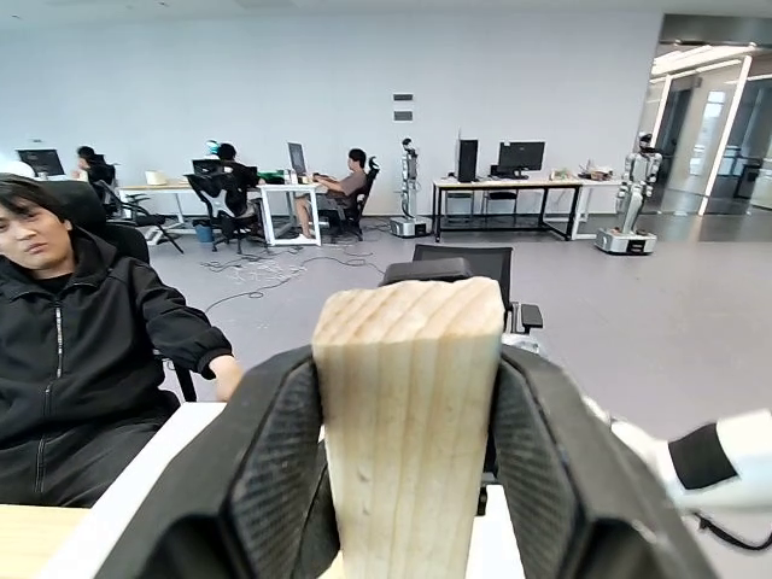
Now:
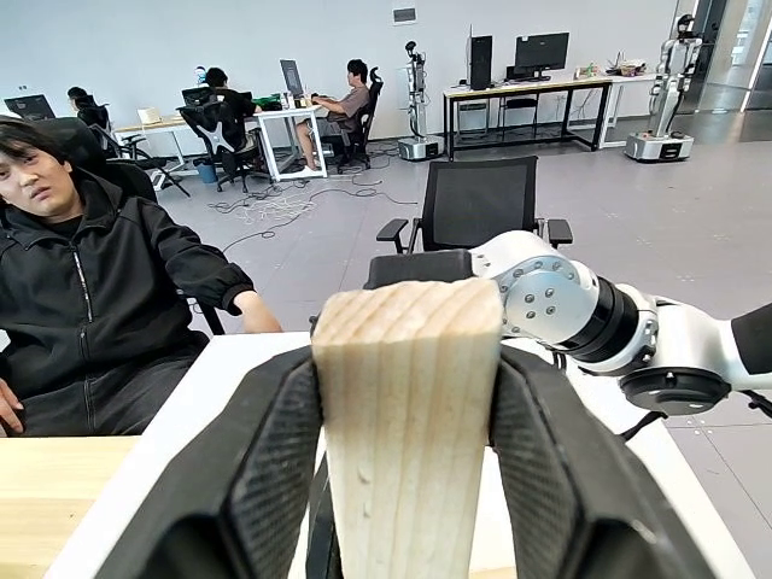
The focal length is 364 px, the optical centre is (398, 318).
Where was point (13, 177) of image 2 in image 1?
[11, 232]
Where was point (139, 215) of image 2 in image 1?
[129, 275]
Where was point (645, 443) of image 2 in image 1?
hidden
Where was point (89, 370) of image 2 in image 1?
[47, 429]
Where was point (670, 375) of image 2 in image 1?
hidden
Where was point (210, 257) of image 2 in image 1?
[192, 320]
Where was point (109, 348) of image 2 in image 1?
[72, 406]
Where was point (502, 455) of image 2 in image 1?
on the gripper
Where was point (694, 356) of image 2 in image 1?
hidden
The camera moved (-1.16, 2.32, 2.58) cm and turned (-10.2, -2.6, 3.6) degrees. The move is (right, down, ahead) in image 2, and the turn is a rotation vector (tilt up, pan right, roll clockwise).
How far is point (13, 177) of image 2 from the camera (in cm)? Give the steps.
Same point in image 1: (11, 232)
Lens distortion: small
Corrected for the turn = (11, 232) rotated by (10.2, 2.6, -3.6) degrees = (19, 191)
Disparity in y = 191 - 177 = 14 px
Pixels from centre = 191 - 318 = -127 px
Depth = (focal length * move down - pixels from centre * move ahead) / disparity = (364 * 2.32 - (-127) * 2.58) / 14 = (844.48 - (-327.66)) / 14 = 1172.14 / 14 = 83.7 cm
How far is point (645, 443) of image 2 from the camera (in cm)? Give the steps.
Same point in image 1: hidden, so can't triangulate
Estimated depth ≈ 43.5 cm
